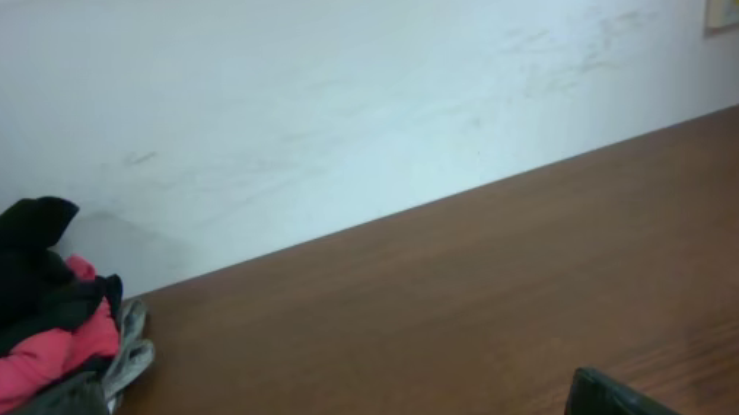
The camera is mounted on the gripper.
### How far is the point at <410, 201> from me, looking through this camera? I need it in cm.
69.9 centimetres

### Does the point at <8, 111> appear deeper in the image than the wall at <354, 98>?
no

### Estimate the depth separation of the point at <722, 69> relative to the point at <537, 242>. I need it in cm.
27.5 centimetres

